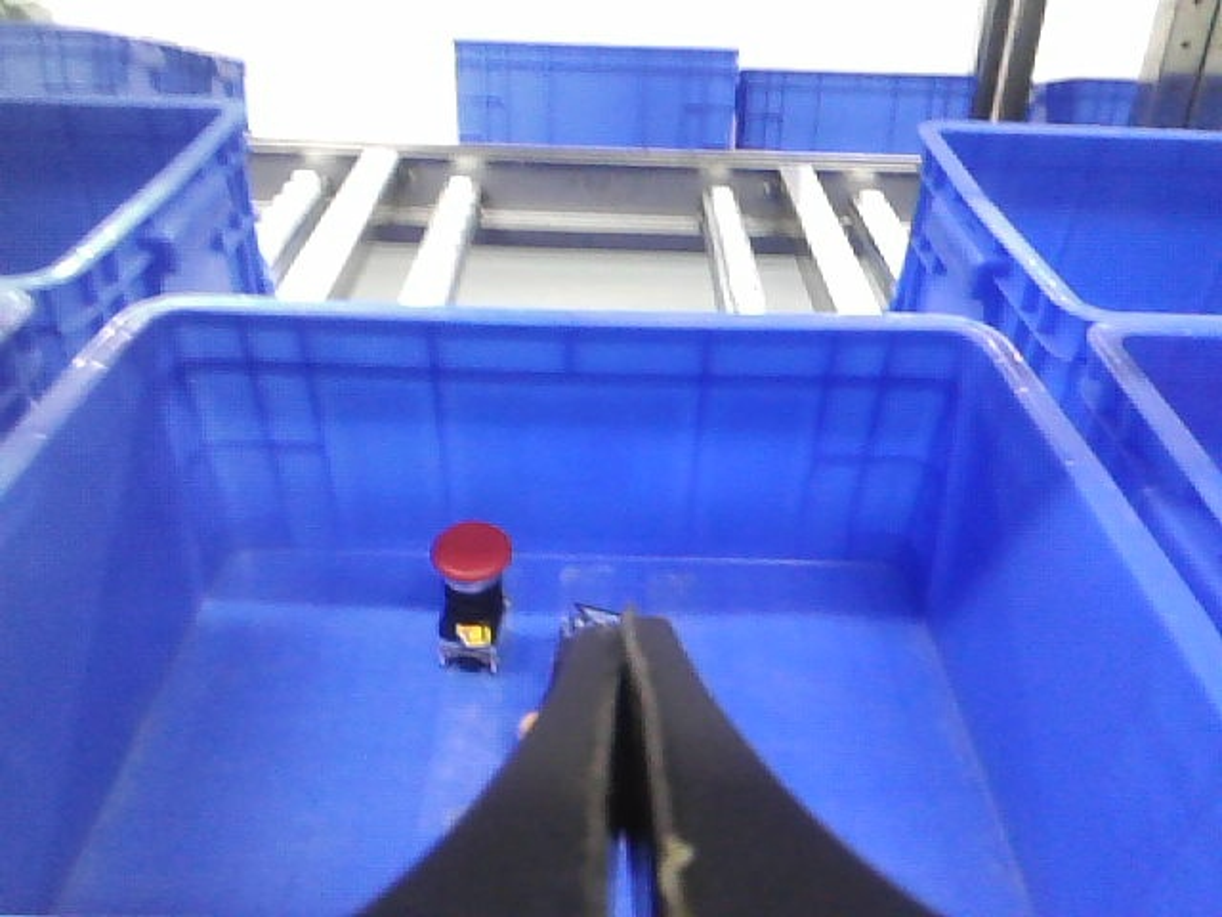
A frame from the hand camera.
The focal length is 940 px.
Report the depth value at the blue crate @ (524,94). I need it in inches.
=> 56.6 in
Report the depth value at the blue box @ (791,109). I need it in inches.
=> 69.5 in
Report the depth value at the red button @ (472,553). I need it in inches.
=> 17.9 in
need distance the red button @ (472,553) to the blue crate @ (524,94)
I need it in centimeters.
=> 114.2 cm
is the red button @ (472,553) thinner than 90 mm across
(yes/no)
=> Yes
